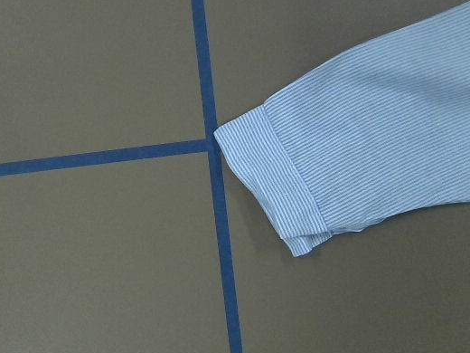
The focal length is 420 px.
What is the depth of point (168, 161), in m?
0.33
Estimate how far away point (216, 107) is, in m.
0.33
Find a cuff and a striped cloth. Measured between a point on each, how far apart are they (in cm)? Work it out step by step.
Cuff: at (254, 152), depth ~ 32.1 cm
Striped cloth: at (360, 143), depth ~ 32.0 cm
Difference across the image ~ 8.0 cm
Depth difference = 32.1 - 32.0 = 0.1 cm
Distance = sqrt(difference across the image**2 + depth difference**2) = sqrt(8.0**2 + 0.1**2) = 8.0 cm
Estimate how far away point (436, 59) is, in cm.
31.5
